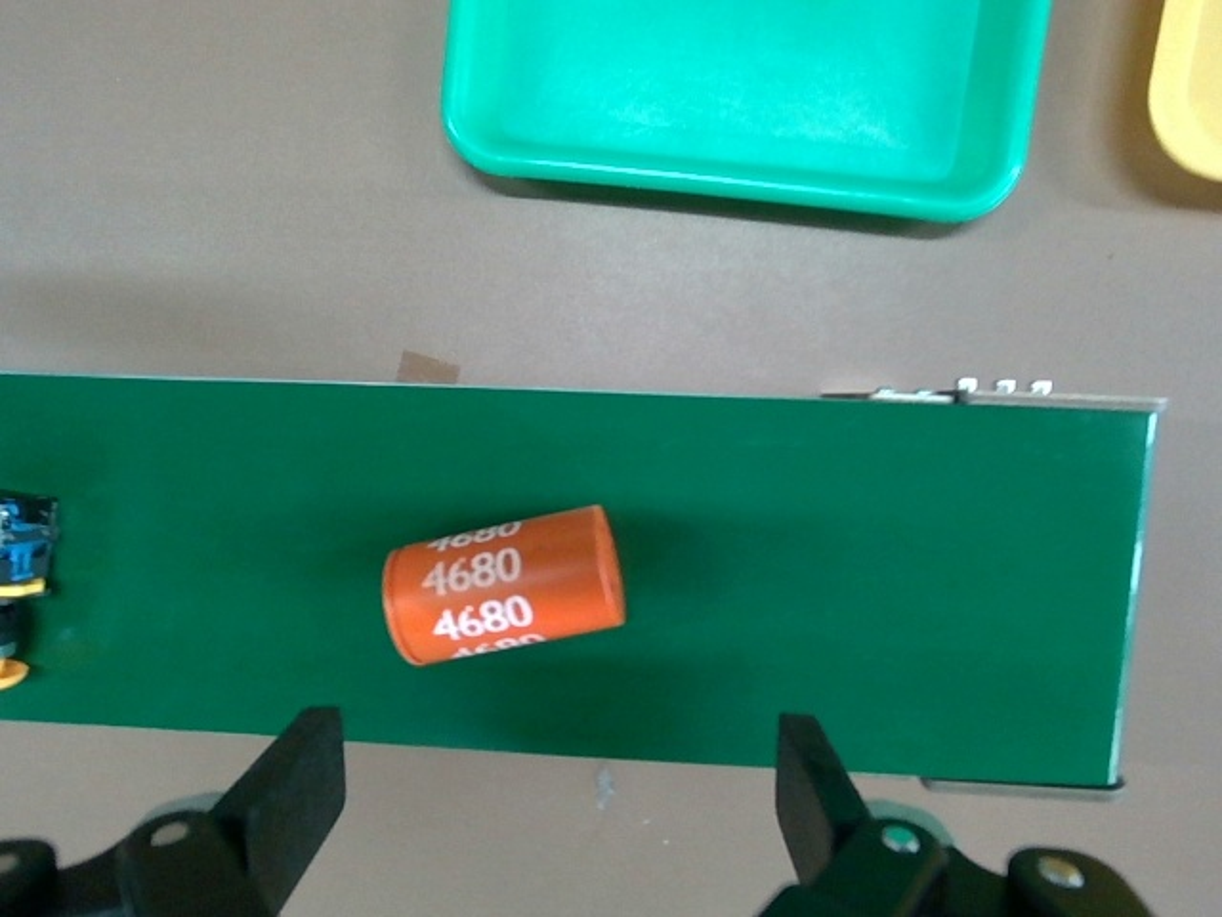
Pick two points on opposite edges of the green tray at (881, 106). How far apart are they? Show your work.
Physical size ≈ 25.3 cm
Edges: (443, 110), (1032, 110)
Apparent size = 1032 - 443 = 589 px
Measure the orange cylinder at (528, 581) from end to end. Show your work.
Physical size ≈ 8.0 cm
Edges: (384, 610), (618, 563)
Apparent size = √((618 - 384)² + (610 - 563)²) = 239 px
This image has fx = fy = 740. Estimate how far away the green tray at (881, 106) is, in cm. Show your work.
Distance from the camera = focal length × physical size / apparent size = 740 × 25.3 / 589 = 31.8 cm
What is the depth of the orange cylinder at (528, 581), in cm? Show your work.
Distance from the camera = focal length × physical size / apparent size = 740 × 8.0 / 239 = 24.8 cm
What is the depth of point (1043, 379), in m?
0.34
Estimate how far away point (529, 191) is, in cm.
34.8
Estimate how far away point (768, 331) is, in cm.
34.8
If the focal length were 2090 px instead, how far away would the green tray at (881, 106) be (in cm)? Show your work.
Distance from the camera = focal length × physical size / apparent size = 2090 × 25.3 / 589 = 89.8 cm
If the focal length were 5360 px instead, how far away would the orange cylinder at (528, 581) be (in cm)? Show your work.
Distance from the camera = focal length × physical size / apparent size = 5360 × 8.0 / 239 = 179.4 cm
